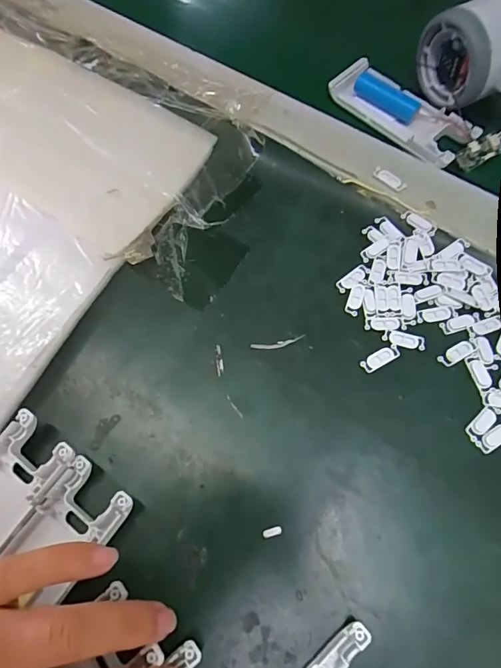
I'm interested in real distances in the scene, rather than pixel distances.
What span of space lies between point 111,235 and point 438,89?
25.3 centimetres

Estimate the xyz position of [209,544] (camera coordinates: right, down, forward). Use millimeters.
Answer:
(-21, 107, 224)

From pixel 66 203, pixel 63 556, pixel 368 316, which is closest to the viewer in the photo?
pixel 63 556

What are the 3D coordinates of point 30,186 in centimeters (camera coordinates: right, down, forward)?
(-14.9, -10.0, 29.9)

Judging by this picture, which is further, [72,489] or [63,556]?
[72,489]

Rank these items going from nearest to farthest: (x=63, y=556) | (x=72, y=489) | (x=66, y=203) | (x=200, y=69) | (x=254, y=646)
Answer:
(x=63, y=556) < (x=254, y=646) < (x=72, y=489) < (x=66, y=203) < (x=200, y=69)

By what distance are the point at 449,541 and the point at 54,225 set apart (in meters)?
0.292

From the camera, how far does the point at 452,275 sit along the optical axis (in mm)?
268

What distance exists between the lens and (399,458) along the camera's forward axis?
0.777ft

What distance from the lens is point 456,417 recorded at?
24.1 cm

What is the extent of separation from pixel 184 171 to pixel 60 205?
0.085 metres

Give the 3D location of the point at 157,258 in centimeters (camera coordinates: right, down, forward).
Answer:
(-6.0, -4.9, 28.6)

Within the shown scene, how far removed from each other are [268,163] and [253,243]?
61 millimetres

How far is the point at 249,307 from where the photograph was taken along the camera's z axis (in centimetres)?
27.3

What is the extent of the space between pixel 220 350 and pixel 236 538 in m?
0.102

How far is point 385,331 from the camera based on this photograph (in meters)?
0.259

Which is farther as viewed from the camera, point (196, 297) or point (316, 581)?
point (196, 297)

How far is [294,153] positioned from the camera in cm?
30.6

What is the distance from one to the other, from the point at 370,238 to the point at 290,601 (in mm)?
211

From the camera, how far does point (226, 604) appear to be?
213 millimetres

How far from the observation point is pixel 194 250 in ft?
0.946

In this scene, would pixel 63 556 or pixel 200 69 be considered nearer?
pixel 63 556

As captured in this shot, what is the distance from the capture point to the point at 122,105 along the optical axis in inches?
12.79
